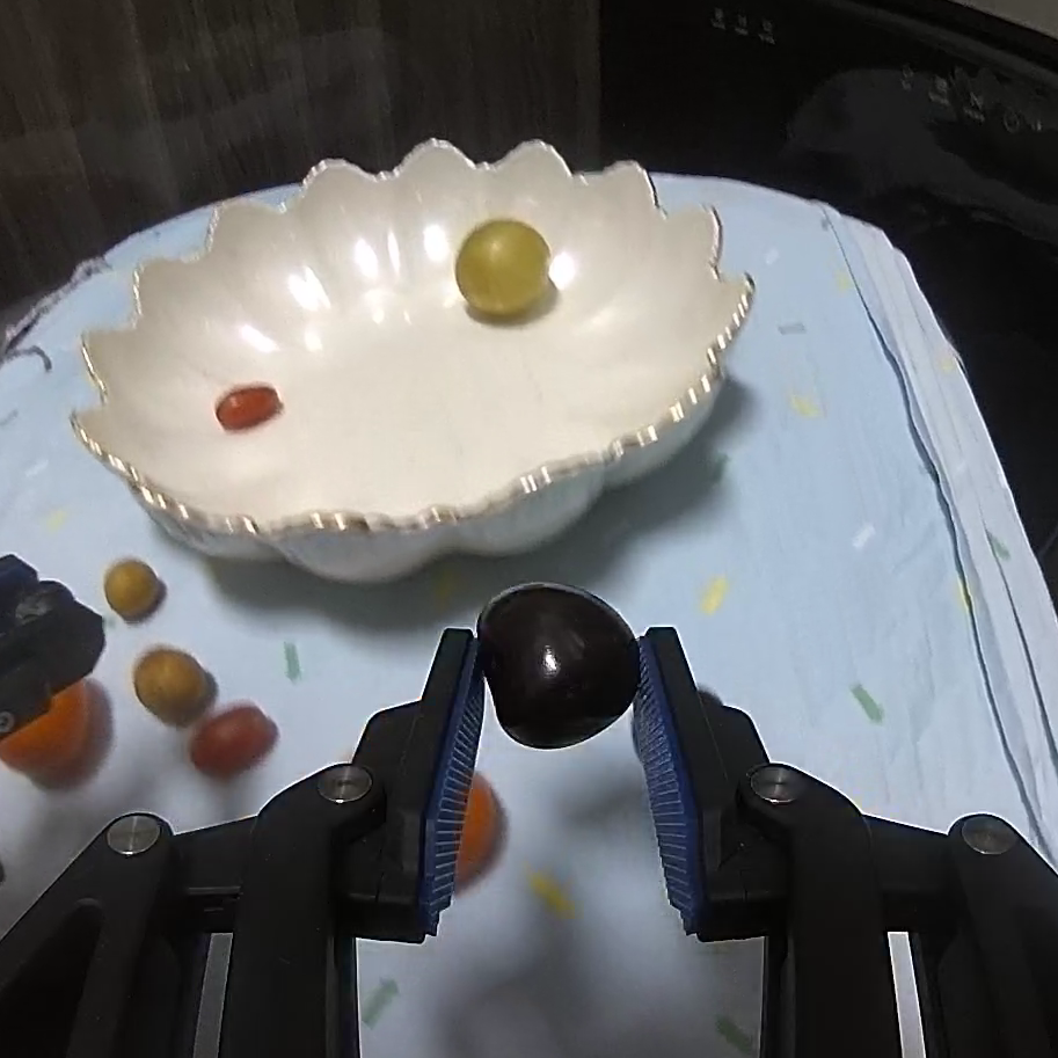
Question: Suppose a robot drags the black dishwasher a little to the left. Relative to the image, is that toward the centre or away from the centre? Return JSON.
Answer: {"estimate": "toward the centre"}

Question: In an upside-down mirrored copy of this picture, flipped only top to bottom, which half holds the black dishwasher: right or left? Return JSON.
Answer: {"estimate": "right"}

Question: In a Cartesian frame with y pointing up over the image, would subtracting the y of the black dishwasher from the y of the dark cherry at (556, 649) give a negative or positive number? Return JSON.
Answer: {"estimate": "negative"}

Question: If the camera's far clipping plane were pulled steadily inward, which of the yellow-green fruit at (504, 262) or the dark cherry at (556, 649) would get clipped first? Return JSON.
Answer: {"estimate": "the yellow-green fruit"}

